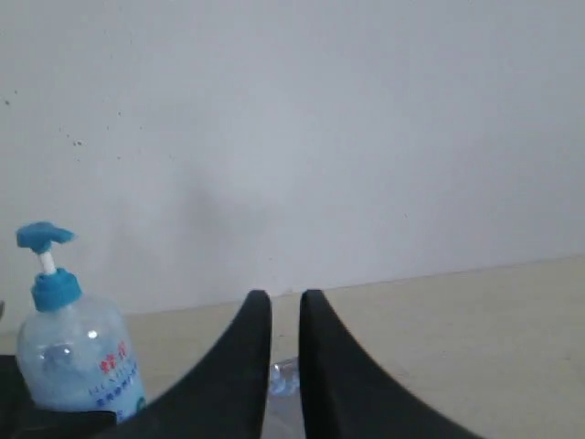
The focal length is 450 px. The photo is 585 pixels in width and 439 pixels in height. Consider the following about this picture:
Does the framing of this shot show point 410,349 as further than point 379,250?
No

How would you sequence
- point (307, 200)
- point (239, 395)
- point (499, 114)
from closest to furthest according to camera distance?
1. point (239, 395)
2. point (499, 114)
3. point (307, 200)

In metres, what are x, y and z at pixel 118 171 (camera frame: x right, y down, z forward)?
(-0.276, -0.046, 0.722)

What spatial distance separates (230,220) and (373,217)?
0.224 metres

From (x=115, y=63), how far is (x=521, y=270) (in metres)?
0.645

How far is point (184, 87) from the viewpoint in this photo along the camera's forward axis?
651 millimetres

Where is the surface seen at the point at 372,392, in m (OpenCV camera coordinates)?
(0.013, 0.031, 0.072)

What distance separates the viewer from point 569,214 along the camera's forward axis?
61.6 cm

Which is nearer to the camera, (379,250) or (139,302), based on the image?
(379,250)

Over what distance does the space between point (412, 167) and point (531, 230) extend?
0.186m

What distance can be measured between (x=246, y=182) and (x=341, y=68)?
21.9cm

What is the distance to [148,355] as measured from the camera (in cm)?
67.0

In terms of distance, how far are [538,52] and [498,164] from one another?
14.5 centimetres

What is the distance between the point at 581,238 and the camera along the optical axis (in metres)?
0.623

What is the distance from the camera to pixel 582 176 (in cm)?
59.6

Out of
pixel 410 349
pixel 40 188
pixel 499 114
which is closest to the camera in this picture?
pixel 410 349

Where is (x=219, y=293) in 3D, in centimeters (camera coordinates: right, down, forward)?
(-12.2, 15.9, 77.3)

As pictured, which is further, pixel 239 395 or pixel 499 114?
pixel 499 114

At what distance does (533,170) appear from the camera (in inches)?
23.84

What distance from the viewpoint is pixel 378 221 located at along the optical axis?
2.215 ft

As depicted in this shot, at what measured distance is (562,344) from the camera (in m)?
0.462

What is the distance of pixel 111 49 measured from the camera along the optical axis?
653 mm

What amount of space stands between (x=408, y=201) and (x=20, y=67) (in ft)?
2.019
